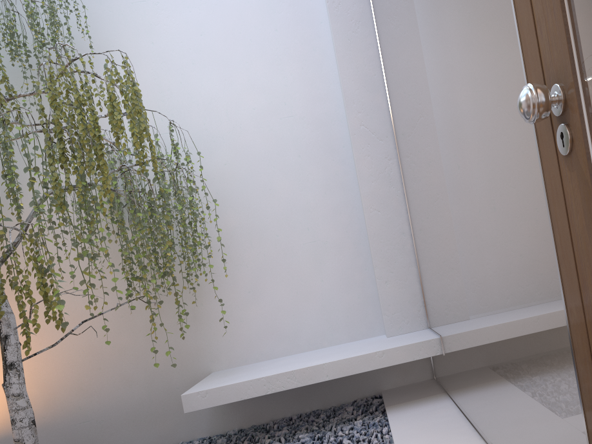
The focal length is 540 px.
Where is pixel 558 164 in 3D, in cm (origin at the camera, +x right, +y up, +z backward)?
(50, 12, -99)

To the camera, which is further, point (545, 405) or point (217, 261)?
point (217, 261)

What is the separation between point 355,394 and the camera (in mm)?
3766

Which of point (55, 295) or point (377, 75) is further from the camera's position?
point (377, 75)

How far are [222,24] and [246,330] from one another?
208 centimetres

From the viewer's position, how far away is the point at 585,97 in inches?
33.9

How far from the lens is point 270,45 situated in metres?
4.04

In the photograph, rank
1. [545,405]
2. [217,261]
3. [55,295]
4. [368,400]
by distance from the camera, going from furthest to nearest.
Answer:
[217,261]
[368,400]
[55,295]
[545,405]

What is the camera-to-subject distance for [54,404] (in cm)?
395

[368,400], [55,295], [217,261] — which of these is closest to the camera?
[55,295]

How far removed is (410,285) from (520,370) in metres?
2.12

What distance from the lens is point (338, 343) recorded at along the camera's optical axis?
3.81 m

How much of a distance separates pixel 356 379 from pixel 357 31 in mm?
2378

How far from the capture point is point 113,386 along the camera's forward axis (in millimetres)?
3931

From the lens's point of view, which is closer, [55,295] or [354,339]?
[55,295]

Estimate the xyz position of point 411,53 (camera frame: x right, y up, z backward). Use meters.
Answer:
(0.51, 0.78, -2.53)

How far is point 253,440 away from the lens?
3.46m

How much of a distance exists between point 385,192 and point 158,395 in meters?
1.98

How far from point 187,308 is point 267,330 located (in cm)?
53

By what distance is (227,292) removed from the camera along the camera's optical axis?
12.8 ft

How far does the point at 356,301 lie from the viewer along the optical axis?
12.5 ft

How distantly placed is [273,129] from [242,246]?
0.83 m

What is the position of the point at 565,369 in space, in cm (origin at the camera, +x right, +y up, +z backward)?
(61, -34, -112)
